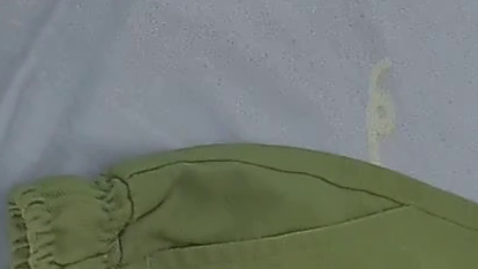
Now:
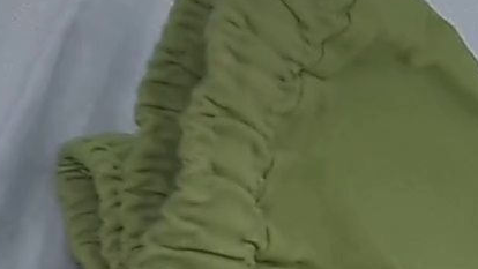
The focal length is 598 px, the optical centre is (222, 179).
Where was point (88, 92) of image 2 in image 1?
[41, 134]
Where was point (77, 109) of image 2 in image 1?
[30, 149]
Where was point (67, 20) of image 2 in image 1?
[31, 59]
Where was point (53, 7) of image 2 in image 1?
[19, 47]
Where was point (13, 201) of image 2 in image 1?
out of view
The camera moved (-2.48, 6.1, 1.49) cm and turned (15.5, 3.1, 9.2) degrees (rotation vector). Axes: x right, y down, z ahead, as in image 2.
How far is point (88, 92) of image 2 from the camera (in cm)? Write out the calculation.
In image 1: (41, 134)
Lens distortion: small
Without the rotation = (41, 134) rotated by (-15.5, -3.1, -9.2) degrees = (9, 331)
Shift in y = 331 − 92 = 239 px
Pixels from centre = 331 − 179 = 152 px
Depth = (focal length × move down − pixels from centre × move ahead) / shift = (598 × 6.1 − 152 × 1.49) / 239 = (3647.8 − 226.48) / 239 = 3421.32 / 239 = 14.3 cm
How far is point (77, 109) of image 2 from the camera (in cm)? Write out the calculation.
In image 1: (30, 149)
Lens distortion: small
Without the rotation = (30, 149) rotated by (-15.5, -3.1, -9.2) degrees = (-2, 349)
Shift in y = 349 − 109 = 240 px
Pixels from centre = 349 − 179 = 170 px
Depth = (focal length × move down − pixels from centre × move ahead) / shift = (598 × 6.1 − 170 × 1.49) / 240 = (3647.8 − 253.3) / 240 = 3394.5 / 240 = 14.1 cm
